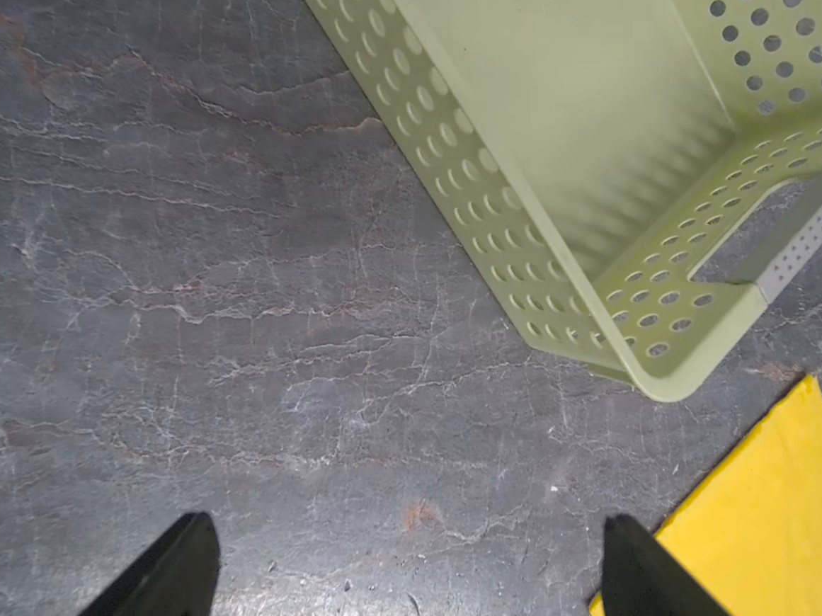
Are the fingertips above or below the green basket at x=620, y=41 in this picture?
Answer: In the picture, the fingertips are below the green basket at x=620, y=41.
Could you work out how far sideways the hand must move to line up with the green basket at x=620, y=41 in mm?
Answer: Just about 124 mm right.
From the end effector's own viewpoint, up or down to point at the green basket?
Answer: The gripper should go up.
